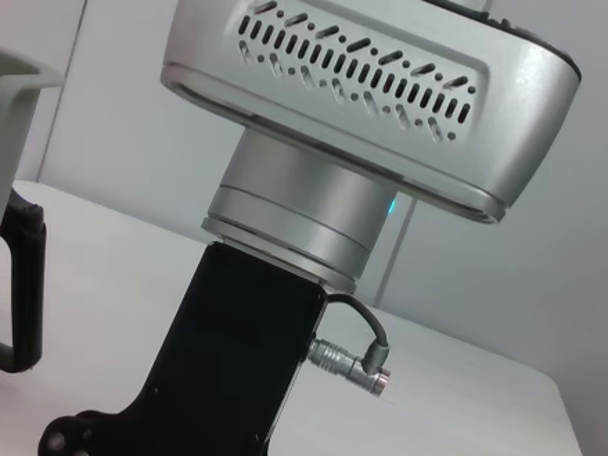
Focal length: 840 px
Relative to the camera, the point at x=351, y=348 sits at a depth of 71.4 cm.
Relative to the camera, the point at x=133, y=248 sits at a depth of 77.3 cm.
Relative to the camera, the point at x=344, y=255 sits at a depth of 23.5 cm.
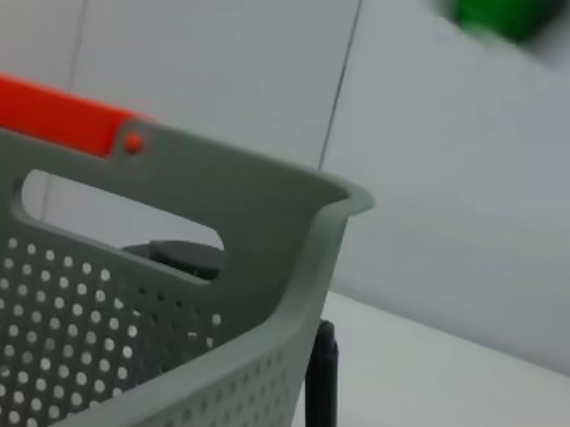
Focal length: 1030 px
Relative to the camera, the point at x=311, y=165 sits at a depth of 95.2 cm.
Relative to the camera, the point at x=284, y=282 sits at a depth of 42.8 cm.
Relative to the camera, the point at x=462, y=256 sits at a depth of 91.0 cm.
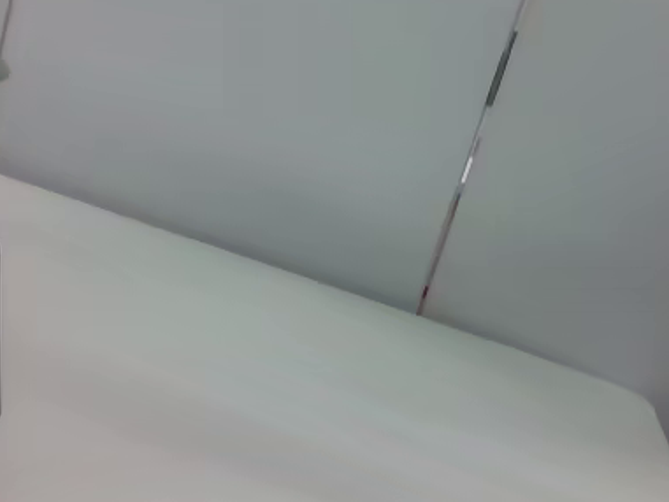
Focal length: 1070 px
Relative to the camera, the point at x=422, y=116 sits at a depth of 81.4 cm.
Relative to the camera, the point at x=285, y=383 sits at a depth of 63.4 cm.
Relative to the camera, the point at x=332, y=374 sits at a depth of 66.8 cm.
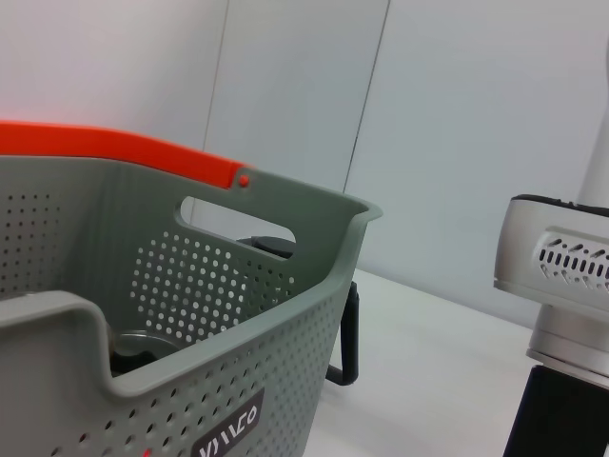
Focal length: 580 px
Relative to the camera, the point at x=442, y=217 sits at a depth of 86.9 cm.
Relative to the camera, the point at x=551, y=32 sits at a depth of 77.6 cm.
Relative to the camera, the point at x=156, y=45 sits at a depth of 51.0 cm.
